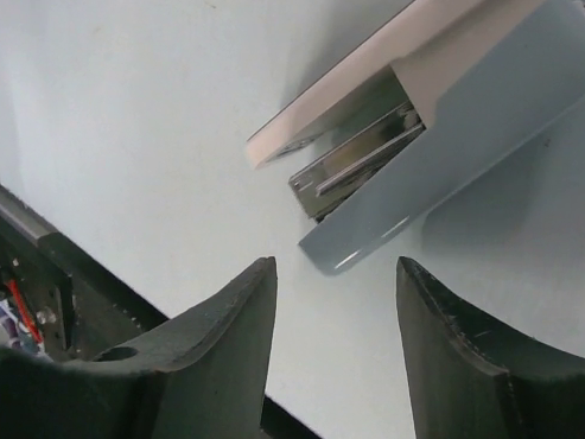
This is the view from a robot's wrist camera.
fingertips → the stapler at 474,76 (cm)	7
